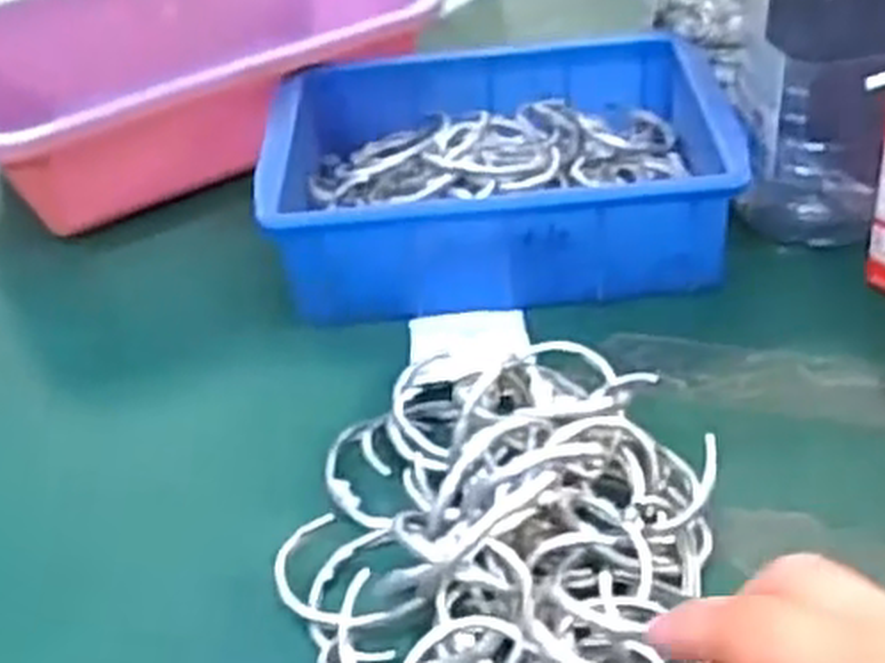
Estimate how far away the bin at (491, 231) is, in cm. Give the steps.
Endpoints: (252, 203), (749, 156)
True span ≈ 27.9 cm
Span in the image = √((749 - 252)² + (203 - 156)²) = 499 px
Focal length ≈ 1090 px
Depth = focal length · true span / span in the image = 1090 · 27.9 / 499 = 60.9 cm
